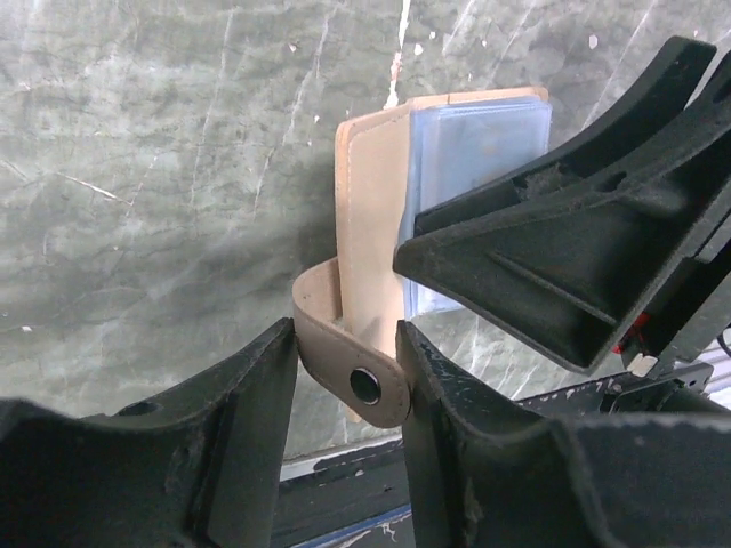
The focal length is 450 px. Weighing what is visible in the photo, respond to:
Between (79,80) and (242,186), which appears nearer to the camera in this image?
(79,80)

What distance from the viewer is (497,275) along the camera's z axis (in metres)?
0.162

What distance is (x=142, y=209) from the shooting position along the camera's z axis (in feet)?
0.488

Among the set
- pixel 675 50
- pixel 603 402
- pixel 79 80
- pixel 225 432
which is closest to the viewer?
pixel 225 432

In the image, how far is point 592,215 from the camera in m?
0.139

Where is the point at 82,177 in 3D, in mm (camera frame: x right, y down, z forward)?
(-87, -31, 137)

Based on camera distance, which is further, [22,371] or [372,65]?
[372,65]

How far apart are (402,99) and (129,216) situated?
0.113 m

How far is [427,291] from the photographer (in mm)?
217

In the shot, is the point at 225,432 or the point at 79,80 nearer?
the point at 225,432

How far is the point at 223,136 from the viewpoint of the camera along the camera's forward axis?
154 mm

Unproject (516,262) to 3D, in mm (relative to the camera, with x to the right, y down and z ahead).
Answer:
(53, -5, 157)

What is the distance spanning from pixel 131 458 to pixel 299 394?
167 millimetres

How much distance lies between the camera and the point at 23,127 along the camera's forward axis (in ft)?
0.412

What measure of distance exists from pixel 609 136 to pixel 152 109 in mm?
158

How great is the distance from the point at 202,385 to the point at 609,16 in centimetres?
26.3

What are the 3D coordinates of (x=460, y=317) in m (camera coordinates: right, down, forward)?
(0.054, 0.023, 0.251)

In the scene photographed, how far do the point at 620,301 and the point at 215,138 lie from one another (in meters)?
0.145

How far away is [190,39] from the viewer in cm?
13.8

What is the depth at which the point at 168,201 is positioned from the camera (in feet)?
0.499

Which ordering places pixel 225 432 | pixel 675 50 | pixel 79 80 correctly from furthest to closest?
pixel 675 50, pixel 79 80, pixel 225 432

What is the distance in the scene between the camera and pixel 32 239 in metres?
0.136

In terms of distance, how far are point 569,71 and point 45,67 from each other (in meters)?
0.225
